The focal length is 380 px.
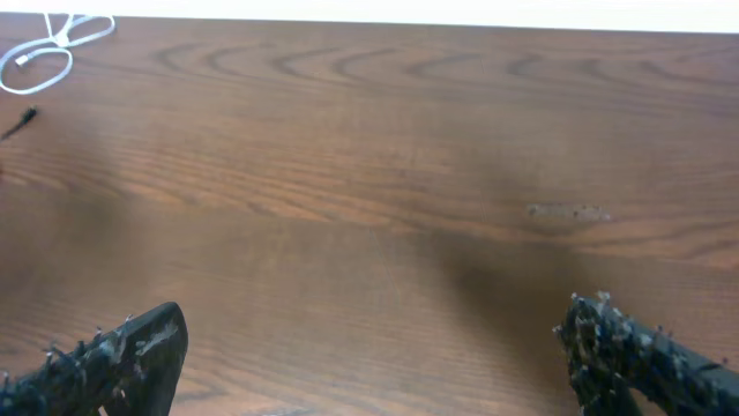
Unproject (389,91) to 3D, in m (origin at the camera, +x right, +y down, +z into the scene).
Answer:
(0.031, -0.152, 0.498)

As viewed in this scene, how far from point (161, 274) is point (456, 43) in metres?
0.482

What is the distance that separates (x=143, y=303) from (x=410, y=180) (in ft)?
1.013

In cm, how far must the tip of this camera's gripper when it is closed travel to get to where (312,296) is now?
28.4

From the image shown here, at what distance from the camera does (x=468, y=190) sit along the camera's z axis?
0.413m

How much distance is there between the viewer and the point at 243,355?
34.6 cm

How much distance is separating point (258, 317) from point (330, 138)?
227 millimetres

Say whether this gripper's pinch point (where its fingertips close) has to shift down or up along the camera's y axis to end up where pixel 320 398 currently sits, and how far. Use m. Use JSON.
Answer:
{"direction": "down", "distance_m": 0.131}

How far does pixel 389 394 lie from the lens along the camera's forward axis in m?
0.320

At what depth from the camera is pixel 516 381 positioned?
316 millimetres

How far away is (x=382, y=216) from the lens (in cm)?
40.6

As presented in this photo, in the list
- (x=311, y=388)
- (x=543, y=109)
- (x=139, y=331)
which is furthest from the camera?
(x=543, y=109)

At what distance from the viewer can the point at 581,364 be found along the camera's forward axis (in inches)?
3.47

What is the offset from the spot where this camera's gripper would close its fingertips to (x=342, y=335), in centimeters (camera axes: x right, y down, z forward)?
(-2.2, 8.5, 25.3)

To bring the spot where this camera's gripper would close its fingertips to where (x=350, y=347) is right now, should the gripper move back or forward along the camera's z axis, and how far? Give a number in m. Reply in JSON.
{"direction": "forward", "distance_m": 0.247}

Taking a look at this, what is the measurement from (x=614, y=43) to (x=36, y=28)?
3.043 ft

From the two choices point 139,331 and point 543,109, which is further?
point 543,109

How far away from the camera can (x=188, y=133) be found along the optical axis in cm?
49.2

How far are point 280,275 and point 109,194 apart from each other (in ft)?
0.823

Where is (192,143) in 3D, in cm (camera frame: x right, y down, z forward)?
(-22.4, -8.1, 48.2)

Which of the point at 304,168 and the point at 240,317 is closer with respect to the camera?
the point at 240,317

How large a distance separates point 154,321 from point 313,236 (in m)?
0.319

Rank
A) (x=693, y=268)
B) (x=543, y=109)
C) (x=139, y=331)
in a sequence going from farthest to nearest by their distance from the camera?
1. (x=543, y=109)
2. (x=693, y=268)
3. (x=139, y=331)

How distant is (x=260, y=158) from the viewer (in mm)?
460

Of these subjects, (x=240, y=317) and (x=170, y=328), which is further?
(x=240, y=317)

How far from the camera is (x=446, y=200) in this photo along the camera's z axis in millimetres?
409

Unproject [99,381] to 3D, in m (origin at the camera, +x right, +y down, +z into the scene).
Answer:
(-0.047, 0.031, 0.066)
